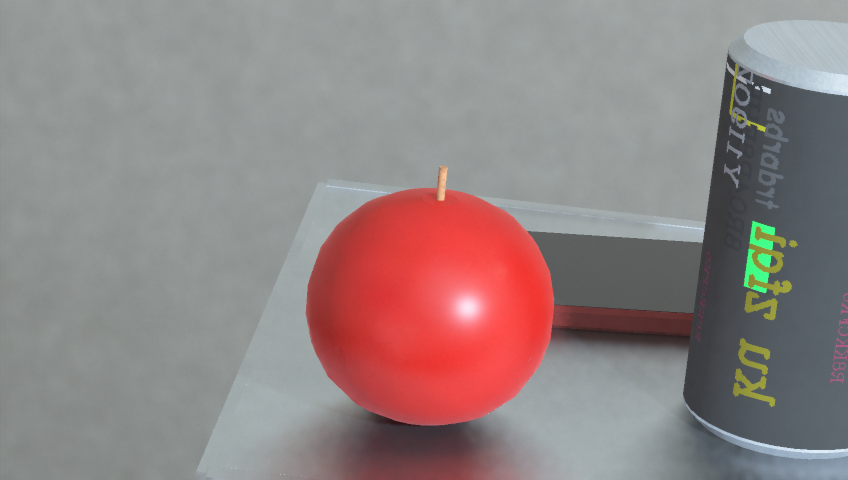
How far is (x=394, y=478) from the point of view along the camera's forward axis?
77.0cm

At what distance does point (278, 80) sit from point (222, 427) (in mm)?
2567

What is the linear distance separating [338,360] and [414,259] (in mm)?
40

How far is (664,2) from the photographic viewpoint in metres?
3.157

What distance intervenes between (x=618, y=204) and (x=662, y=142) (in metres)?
0.099

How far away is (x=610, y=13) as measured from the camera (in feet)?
10.438

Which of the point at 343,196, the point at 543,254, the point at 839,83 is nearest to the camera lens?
the point at 839,83

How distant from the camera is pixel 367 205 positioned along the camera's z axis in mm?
797

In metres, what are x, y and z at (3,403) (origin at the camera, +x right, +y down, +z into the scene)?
(-0.574, 0.223, 3.621)

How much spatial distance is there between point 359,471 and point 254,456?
31 mm

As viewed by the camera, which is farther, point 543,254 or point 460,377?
point 543,254

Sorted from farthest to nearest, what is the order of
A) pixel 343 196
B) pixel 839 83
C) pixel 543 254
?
pixel 343 196 > pixel 543 254 > pixel 839 83

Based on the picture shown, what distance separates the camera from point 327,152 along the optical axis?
3.354m

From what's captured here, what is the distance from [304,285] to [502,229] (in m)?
0.137

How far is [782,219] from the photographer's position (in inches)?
30.69

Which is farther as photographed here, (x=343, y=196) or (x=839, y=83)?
(x=343, y=196)

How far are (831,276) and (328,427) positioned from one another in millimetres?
157

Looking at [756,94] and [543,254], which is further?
[543,254]

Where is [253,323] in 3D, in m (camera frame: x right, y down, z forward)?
(-0.223, 0.109, 3.463)

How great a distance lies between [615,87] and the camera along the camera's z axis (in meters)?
3.209

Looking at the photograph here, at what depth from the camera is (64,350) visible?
11.696 ft

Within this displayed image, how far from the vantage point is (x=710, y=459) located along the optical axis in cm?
80.1

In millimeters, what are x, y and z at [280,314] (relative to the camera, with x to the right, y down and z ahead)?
(-48, 25, 879)
